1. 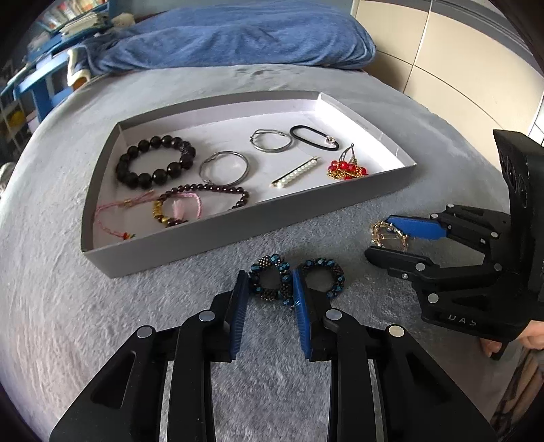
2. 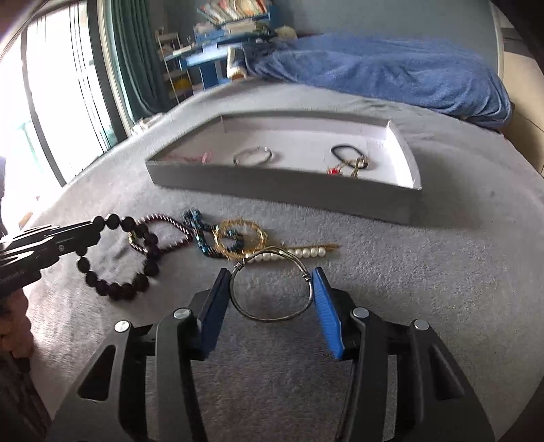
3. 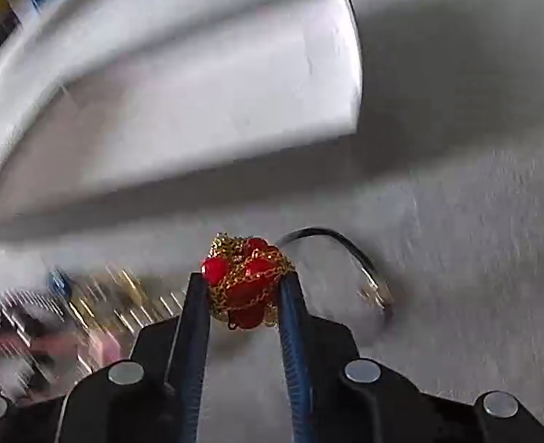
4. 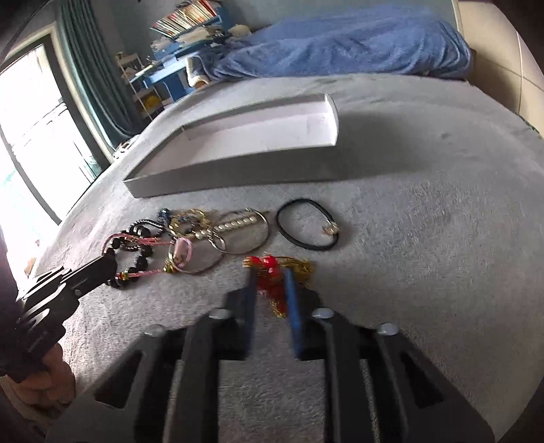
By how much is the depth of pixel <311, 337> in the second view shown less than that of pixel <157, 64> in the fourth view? 38.5 inches
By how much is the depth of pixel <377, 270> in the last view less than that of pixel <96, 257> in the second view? 1.6 inches
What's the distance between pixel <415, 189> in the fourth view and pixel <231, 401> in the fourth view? 8.3 inches
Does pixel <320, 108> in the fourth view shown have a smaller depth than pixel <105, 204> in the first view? No
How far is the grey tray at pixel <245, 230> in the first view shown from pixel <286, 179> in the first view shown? 2.7 inches
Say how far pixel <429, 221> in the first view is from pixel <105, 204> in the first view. 10.5 inches
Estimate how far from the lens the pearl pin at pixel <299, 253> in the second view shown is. 5.6 inches
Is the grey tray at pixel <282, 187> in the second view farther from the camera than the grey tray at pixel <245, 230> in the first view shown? Yes
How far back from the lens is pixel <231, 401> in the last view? 3.3 inches
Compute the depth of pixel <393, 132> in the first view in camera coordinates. 12.5 inches
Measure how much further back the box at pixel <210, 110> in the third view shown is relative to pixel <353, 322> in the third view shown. 5.4 inches
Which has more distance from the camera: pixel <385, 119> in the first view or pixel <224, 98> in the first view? Pixel <385, 119> in the first view
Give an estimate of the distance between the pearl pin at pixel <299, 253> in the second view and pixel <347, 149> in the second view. 7.1 inches
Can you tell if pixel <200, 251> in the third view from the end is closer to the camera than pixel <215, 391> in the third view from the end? No
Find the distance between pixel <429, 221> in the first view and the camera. 5.5 inches
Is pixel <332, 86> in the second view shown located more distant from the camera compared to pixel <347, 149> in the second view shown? Yes
